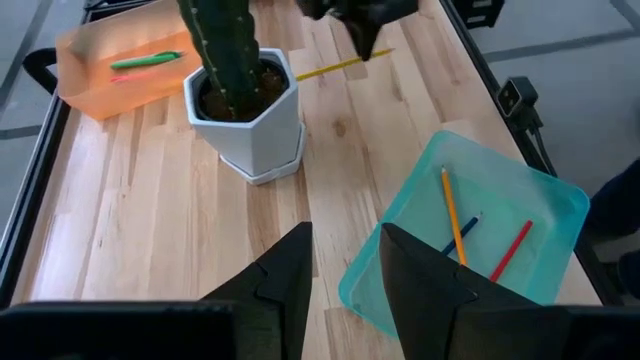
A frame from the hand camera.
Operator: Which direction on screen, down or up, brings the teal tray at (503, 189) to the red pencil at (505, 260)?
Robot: down
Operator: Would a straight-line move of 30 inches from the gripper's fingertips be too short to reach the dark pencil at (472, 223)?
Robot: No.
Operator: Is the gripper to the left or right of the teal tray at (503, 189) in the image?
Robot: left
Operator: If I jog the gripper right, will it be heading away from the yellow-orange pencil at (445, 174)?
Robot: No.
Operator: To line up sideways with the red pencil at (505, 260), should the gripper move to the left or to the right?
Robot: right
